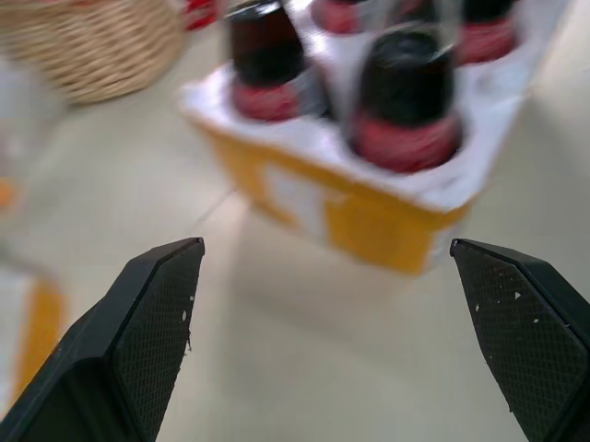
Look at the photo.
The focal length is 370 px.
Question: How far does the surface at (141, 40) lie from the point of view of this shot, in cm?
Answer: Roughly 36.2cm.

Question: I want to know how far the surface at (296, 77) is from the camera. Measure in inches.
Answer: I'd say 7.5in.

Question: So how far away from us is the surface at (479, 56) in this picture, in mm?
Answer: 199mm.

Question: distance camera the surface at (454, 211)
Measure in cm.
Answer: Depth: 15.4cm.

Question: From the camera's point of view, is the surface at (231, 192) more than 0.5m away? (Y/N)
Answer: N

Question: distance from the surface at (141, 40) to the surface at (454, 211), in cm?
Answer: About 35.4cm.

